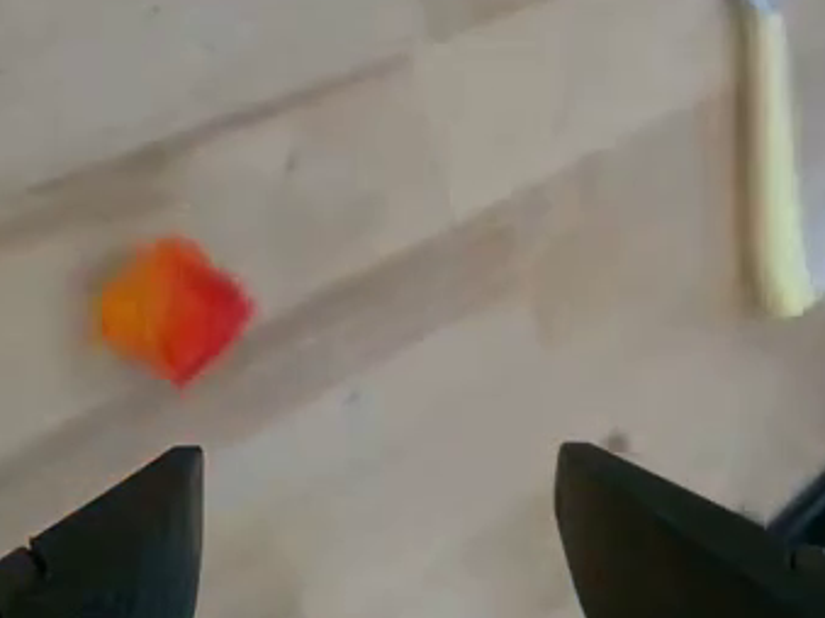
How far are the tips of the gripper jaws from the small orange-red fruit? Reply in plain English.
The gap between the jaw tips and the small orange-red fruit is about 6.0 centimetres.
